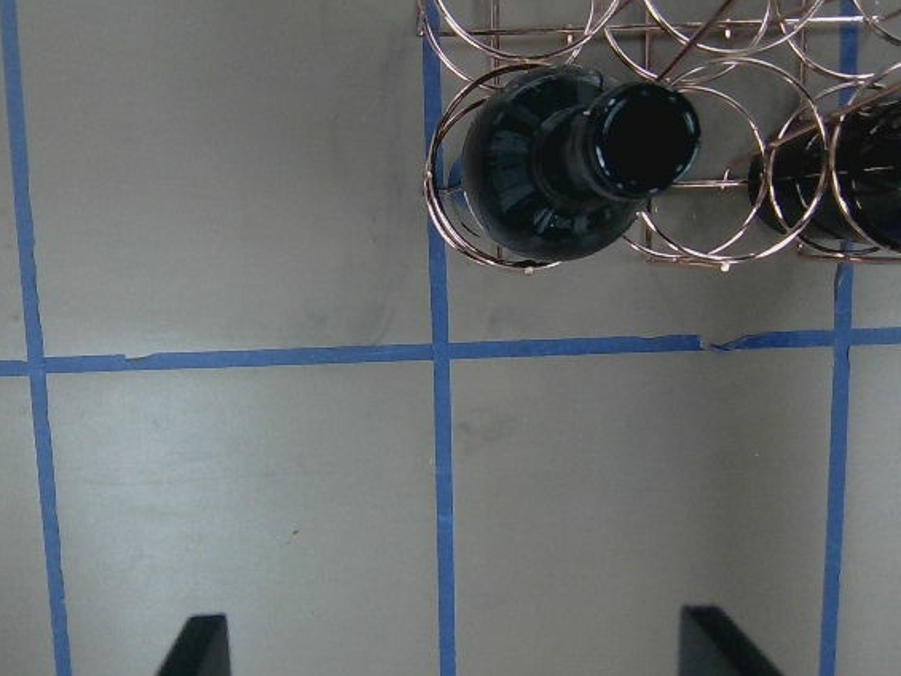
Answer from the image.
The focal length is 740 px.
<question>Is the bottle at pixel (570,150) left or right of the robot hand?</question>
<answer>Right.</answer>
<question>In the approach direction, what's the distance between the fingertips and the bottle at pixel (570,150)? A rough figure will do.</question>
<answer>Around 5 centimetres forward.</answer>
